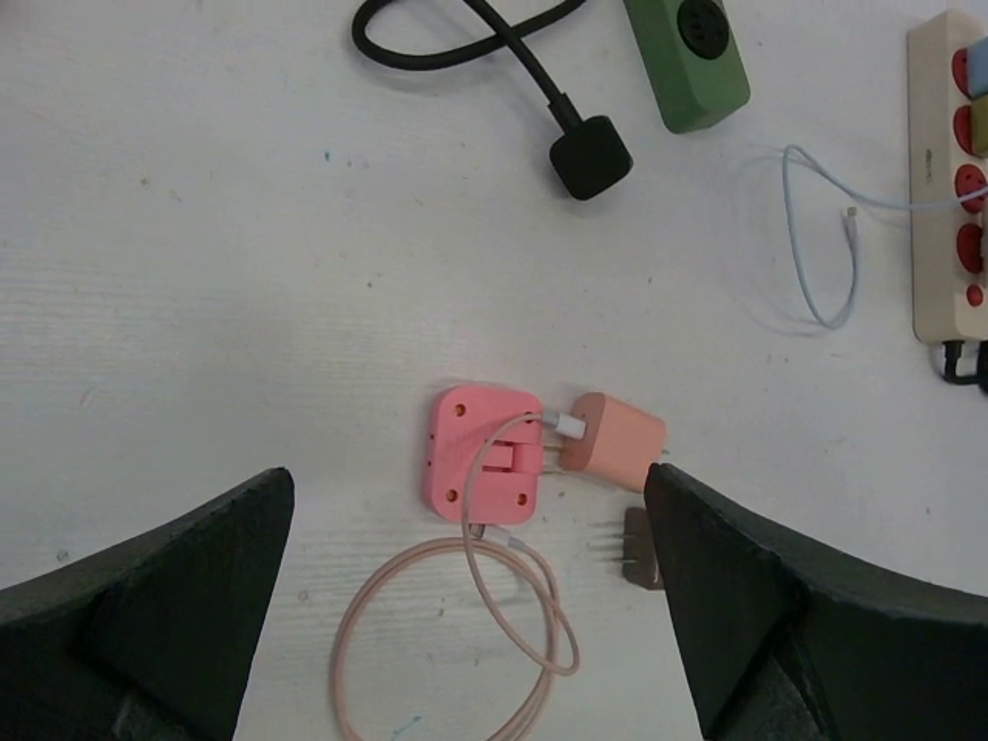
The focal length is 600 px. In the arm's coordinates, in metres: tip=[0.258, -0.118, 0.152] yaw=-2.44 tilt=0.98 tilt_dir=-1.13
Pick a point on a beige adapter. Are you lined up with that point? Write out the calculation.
Beige adapter: at (622, 443)
Where the gripper would land if it went straight down: (369, 454)
Error right in the picture ≈ 0.121 m
Error up in the picture ≈ 0.005 m
Picture right, in the arm's axes = (cos(yaw), sin(yaw)) = (cos(-2.44), sin(-2.44)) = (-0.764, -0.645)
Picture up, in the arm's axes = (-sin(yaw), cos(yaw)) = (0.645, -0.764)
Move = error right × picture right + error up × picture up = 0.121 × (-0.764, -0.645) + 0.005 × (0.645, -0.764) = (-0.089, -0.082) m
Goal = tip + move = (0.258, -0.118) + (-0.089, -0.082) = (0.169, -0.200) m
Length of the move = √((-0.089)² + (-0.082)²) = 0.121 m
Lined up (within 0.02 m)? 0.121 ≥ 0.02, so no
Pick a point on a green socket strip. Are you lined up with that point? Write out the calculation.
Green socket strip: at (684, 37)
Where the gripper would land if it went straight down: (369, 454)
Error right in the picture ≈ 0.164 m
Error up in the picture ≈ 0.231 m
Picture right, in the arm's axes = (cos(yaw), sin(yaw)) = (cos(-2.44), sin(-2.44)) = (-0.764, -0.645)
Picture up, in the arm's axes = (-sin(yaw), cos(yaw)) = (0.645, -0.764)
Move = error right × picture right + error up × picture up = 0.164 × (-0.764, -0.645) + 0.231 × (0.645, -0.764) = (0.024, -0.282) m
Goal = tip + move = (0.258, -0.118) + (0.024, -0.282) = (0.282, -0.400) m
Length of the move = √(0.024² + (-0.282)²) = 0.283 m
Lined up (within 0.02 m)? 0.283 ≥ 0.02, so no
